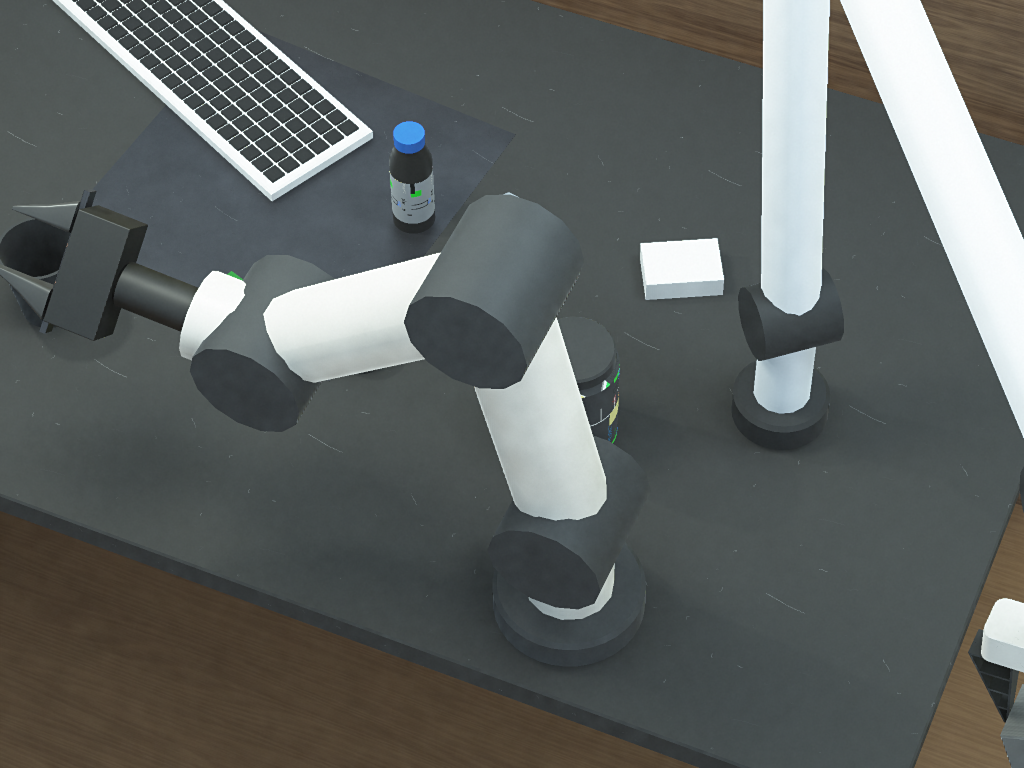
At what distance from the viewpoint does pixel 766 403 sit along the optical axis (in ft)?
7.954

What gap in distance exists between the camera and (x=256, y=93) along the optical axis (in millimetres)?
2707

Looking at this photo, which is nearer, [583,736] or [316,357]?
[316,357]

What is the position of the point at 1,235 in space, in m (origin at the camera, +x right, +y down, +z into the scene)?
(-0.483, -0.141, 2.501)

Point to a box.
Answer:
(681, 269)

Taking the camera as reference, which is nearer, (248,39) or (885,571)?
(885,571)

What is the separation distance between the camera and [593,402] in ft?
7.758

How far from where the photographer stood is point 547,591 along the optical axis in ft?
7.329

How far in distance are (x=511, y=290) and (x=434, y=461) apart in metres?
0.482

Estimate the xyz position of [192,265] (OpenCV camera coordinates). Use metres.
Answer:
(-0.313, -0.116, 2.589)

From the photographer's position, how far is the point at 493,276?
1.986 meters

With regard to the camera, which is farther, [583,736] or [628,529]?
[583,736]

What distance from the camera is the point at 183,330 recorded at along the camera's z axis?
7.279 ft

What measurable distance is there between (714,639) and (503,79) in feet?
2.322

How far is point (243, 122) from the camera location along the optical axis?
8.800ft

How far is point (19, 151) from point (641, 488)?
2.698 feet

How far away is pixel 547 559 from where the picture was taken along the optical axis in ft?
7.203

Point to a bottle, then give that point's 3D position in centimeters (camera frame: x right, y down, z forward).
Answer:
[411,179], at (-9.7, -19.7, 254.8)

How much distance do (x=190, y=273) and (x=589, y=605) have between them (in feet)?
1.970
